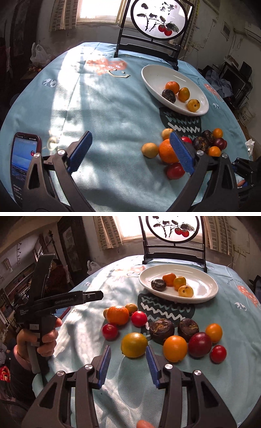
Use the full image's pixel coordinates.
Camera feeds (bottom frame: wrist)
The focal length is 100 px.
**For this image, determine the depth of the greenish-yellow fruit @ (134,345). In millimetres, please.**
About 138 millimetres.

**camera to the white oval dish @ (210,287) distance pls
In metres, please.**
About 0.222 metres.

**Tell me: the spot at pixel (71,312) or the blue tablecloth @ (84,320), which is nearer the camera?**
The blue tablecloth @ (84,320).

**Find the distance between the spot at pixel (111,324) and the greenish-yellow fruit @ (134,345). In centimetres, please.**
About 6.4 centimetres.

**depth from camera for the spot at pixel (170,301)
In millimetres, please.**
About 232 millimetres.

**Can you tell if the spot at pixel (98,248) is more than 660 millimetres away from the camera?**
Yep.

